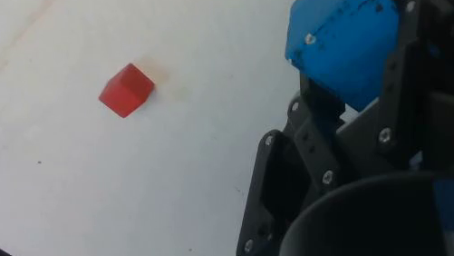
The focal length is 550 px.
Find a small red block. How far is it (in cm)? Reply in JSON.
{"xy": [129, 88], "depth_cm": 46.2}
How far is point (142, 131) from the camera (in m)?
0.52
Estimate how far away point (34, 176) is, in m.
0.58
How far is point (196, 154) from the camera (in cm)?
53.4
